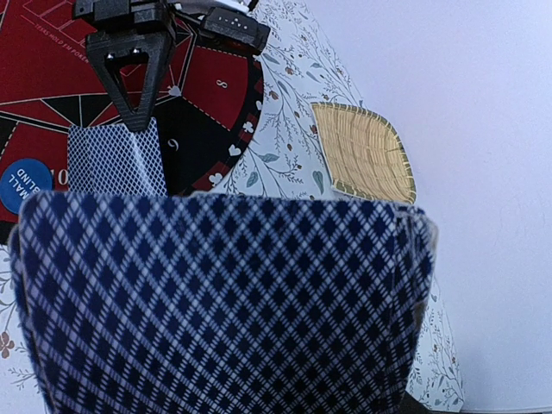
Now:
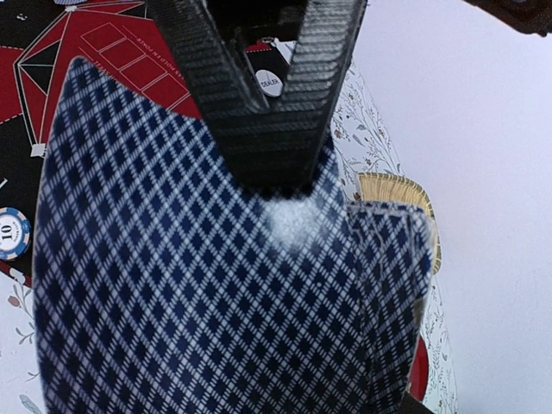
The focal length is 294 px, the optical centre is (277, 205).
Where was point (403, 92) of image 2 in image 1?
[358, 29]
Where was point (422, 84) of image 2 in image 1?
[376, 19]
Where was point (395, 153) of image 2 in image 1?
[356, 90]
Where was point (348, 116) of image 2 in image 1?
[300, 55]
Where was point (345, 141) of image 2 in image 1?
[298, 77]
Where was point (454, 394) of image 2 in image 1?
[450, 338]
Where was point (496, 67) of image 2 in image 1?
out of view
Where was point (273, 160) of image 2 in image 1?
moved
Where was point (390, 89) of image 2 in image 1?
[345, 28]
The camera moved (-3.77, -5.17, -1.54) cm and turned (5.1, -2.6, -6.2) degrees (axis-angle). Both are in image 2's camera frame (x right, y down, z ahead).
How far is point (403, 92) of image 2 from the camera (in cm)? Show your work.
Match in image 1: (358, 29)
Lens distortion: too large to triangulate
Depth by eye ≈ 52.3 cm
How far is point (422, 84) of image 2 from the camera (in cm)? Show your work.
Match in image 1: (376, 19)
Lens distortion: too large to triangulate
Depth by eye ≈ 48.9 cm
